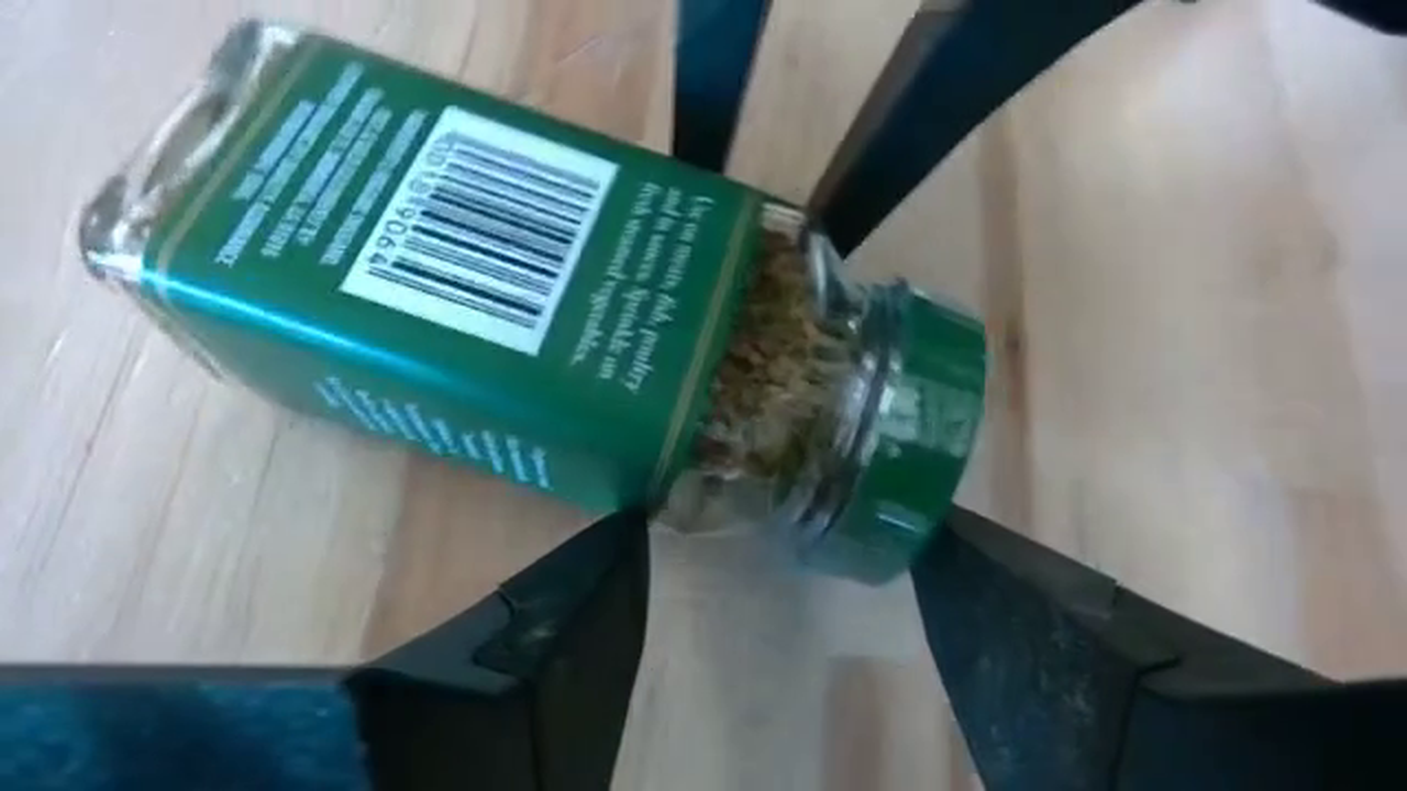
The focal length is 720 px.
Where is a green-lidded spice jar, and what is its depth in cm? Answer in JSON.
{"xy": [506, 293], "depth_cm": 8.3}
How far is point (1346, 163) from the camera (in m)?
0.209
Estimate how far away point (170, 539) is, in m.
0.108
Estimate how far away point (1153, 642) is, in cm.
6.1
